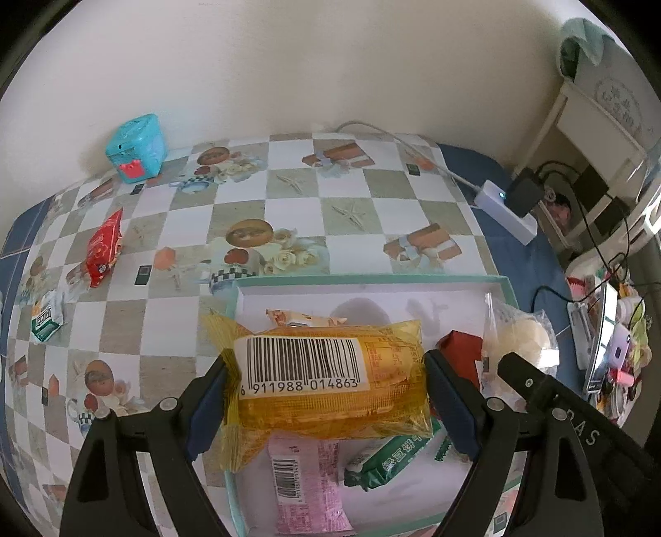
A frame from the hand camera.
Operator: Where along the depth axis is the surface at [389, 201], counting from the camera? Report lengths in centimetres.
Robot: 31.1 cm or so.
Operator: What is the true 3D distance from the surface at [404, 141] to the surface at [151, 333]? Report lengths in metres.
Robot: The distance is about 0.454 m.
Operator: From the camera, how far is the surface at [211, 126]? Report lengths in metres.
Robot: Looks like 0.322 m.
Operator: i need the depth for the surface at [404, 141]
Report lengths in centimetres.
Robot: I'd say 37.0 cm.
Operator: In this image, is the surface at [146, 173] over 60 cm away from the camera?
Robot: No.
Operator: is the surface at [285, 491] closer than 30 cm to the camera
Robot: Yes.
